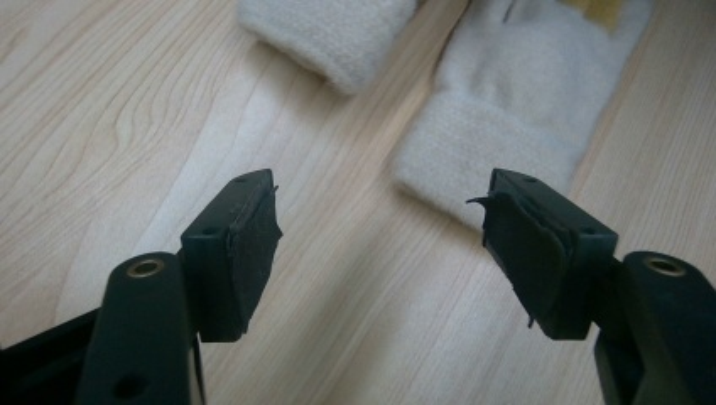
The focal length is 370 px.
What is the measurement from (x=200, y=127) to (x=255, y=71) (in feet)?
0.132

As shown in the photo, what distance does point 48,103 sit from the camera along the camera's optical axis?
16.9 centimetres

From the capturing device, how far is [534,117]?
6.52 inches

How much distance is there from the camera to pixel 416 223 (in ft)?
0.550

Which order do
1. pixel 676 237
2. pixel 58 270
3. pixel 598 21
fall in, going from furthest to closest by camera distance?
pixel 598 21 → pixel 676 237 → pixel 58 270

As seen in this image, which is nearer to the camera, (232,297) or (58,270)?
(232,297)

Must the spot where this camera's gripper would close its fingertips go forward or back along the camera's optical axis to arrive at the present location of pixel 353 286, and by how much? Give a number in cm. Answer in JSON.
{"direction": "forward", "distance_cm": 4.5}

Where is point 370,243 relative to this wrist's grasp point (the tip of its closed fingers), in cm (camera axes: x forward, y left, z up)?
(5.1, 0.4, -1.6)

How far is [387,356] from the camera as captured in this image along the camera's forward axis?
14.9 centimetres

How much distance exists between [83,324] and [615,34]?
27.8 centimetres

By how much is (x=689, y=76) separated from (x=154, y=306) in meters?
0.286

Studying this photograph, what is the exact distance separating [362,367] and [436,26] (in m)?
0.181

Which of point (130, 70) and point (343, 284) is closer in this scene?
point (343, 284)

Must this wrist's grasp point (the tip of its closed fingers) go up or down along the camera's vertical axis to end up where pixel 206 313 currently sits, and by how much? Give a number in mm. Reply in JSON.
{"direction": "down", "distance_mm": 21}

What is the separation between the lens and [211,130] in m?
0.173

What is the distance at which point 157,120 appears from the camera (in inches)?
6.77

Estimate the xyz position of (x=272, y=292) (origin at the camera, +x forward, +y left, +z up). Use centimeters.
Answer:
(15.3, 3.6, -3.7)

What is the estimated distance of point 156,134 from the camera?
17.0 cm

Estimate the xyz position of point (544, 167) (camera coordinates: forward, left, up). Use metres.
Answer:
(0.162, -0.082, 0.015)

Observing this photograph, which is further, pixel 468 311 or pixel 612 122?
pixel 612 122

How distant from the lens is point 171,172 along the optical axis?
16.4 cm

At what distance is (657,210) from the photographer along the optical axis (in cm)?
18.2

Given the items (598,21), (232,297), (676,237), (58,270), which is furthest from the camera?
(598,21)

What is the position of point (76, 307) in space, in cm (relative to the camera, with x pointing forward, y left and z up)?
(14.4, 11.1, -4.2)

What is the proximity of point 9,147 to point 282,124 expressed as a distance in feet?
0.394

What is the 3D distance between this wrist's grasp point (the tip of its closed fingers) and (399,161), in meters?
0.054

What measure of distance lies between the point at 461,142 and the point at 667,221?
0.115m
